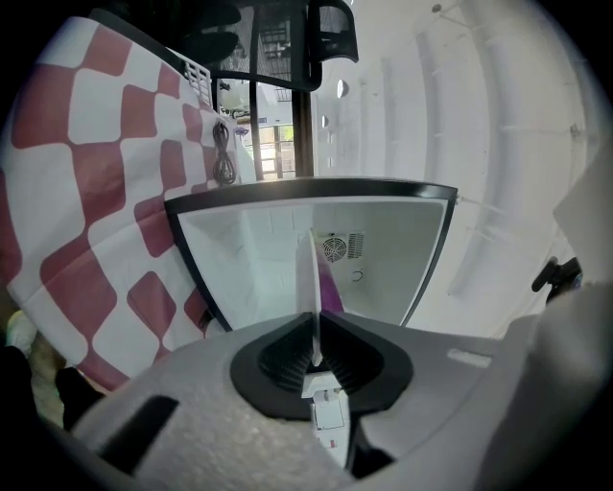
Camera distance of the spot at pixel <356, 329>? Reply in plain English.
Approximately 7.4 centimetres.

What is the distance between the camera and the spot at pixel <397, 241>? Reply in plain English.
32.4 centimetres.

I want to know how far the spot at pixel <418, 192> is from the camera. Reply in plain English.
Around 19.0 centimetres.

Tell me how far into the scene the spot at pixel <190, 212> sits, measured from the camera. Reply in plain English.
I'd estimate 17.8 centimetres.

The spot at pixel <397, 241> from the spot at pixel <330, 220>, distance? Reply in plain English.
19.6 centimetres or so.

Tell me the distance from the viewpoint to the spot at pixel <330, 220>. Reply in plain English.
Roughly 42.5 centimetres from the viewpoint.

If I'm looking through this camera, how far away is the spot at pixel <371, 309>? Reply in plain English.
Estimated at 45.2 centimetres.

